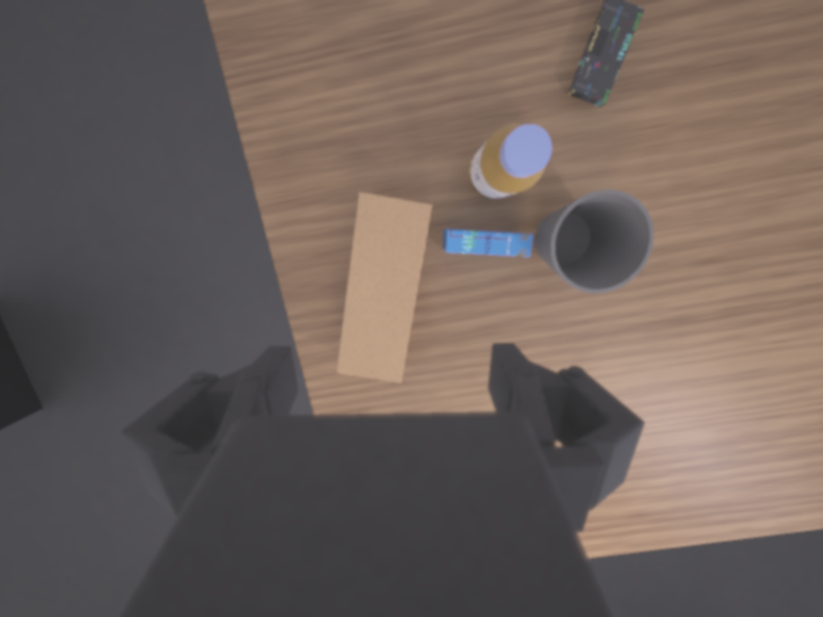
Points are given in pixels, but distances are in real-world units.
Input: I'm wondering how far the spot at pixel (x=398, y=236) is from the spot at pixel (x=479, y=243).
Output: 6.9 cm
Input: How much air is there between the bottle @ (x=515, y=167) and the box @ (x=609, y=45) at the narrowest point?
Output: 6.5 cm
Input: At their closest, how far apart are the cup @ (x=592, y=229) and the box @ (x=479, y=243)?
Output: 0.9 cm
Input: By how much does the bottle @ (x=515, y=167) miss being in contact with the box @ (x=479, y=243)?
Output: 3.0 cm
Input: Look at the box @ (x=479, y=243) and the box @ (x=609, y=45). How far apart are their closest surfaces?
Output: 12.3 cm
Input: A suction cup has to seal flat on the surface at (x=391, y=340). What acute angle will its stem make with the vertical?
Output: 0°
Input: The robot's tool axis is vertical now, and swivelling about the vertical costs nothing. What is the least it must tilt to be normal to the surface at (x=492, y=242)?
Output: 0°
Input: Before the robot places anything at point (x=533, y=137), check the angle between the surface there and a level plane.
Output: 0°
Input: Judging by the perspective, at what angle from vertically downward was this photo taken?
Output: 13°
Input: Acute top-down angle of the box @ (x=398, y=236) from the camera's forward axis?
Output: 5°
